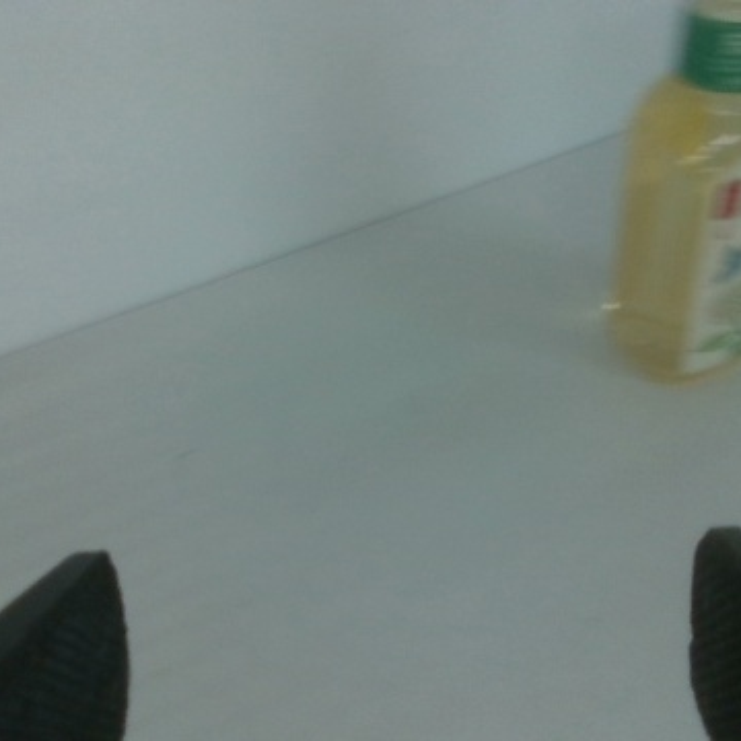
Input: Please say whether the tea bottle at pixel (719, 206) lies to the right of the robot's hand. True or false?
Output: True.
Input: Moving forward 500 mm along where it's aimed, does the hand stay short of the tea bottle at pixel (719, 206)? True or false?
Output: False.
